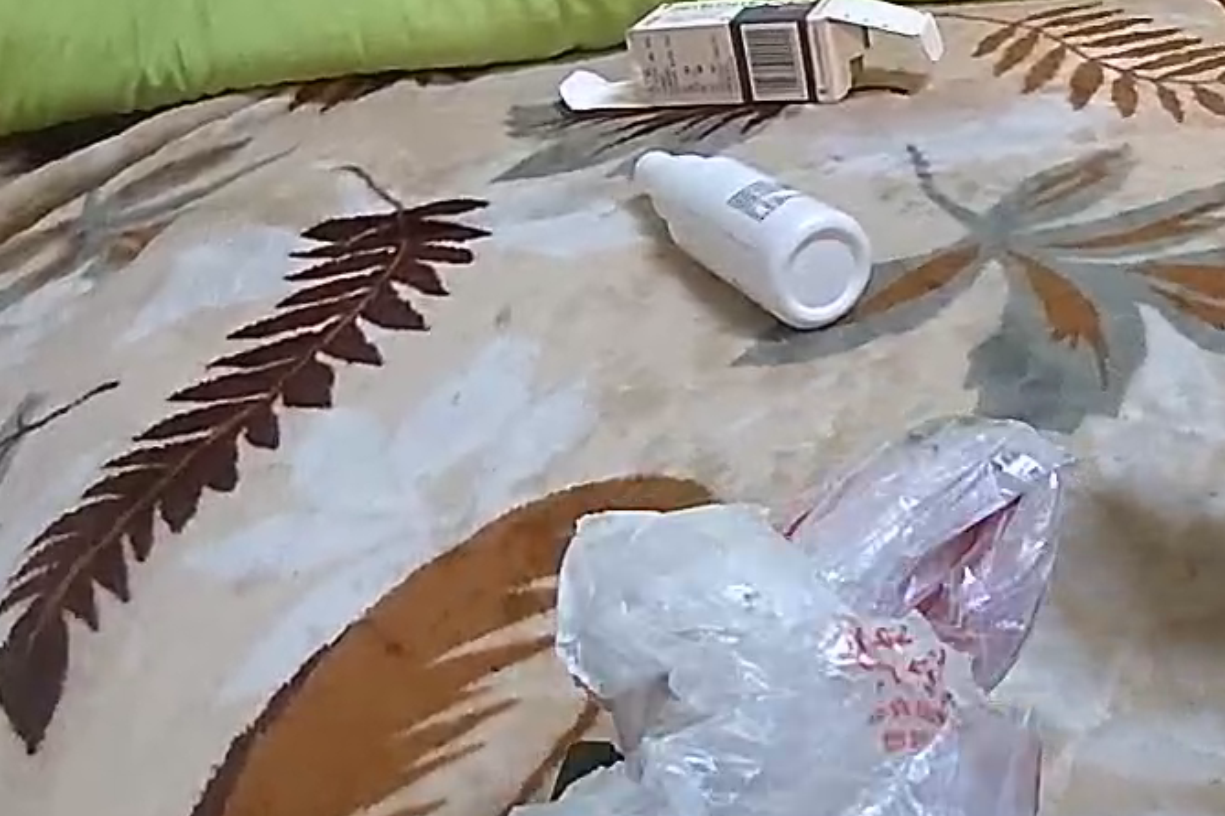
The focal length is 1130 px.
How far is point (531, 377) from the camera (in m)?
0.27
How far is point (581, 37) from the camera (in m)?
0.48
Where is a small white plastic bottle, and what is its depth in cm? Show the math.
Pixel: (760, 236)
Opposite edges: (720, 277), (777, 181)
Apparent span = sqrt((777 - 720)**2 + (277 - 181)**2) = 112 px
True span ~ 2.7 cm
Distance = focal length * true span / apparent span = 1130 * 2.7 / 112 = 27.2 cm
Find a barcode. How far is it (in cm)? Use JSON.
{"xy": [771, 55], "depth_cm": 38.9}
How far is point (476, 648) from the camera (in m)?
0.19
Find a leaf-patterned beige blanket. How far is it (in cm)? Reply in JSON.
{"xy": [39, 624], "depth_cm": 19.0}
